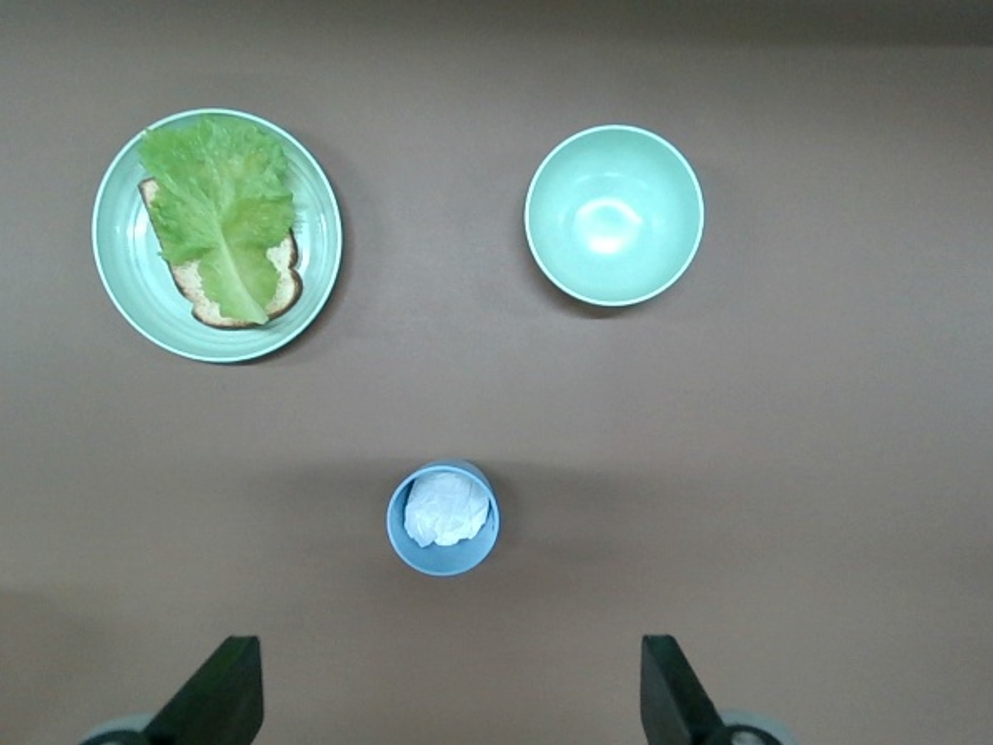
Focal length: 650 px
Moving the green bowl near <612, 200> toward the sky-blue cup near <439, 561>: is that a move to the left or to the right in this view? -> left
Up or down: which image direction moves the gripper toward the green bowl near <612, 200>? -> up
Which way in the image, up or down, should the robot move the green bowl near <612, 200> to put it at the sky-blue cup near <439, 561>? -> down
Looking at this image, if the gripper moves 0.23 m forward, will the fingertips travel beyond the green bowl near <612, 200>? Answer yes or no. -> no
